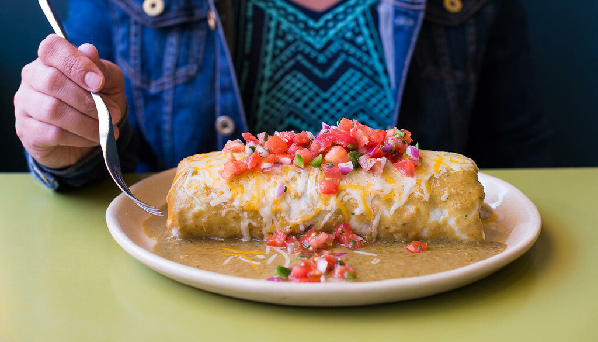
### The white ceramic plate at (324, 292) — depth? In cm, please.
42.9 cm

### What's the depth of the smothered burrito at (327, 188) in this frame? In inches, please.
20.8 in

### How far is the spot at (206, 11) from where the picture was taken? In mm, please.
792 mm

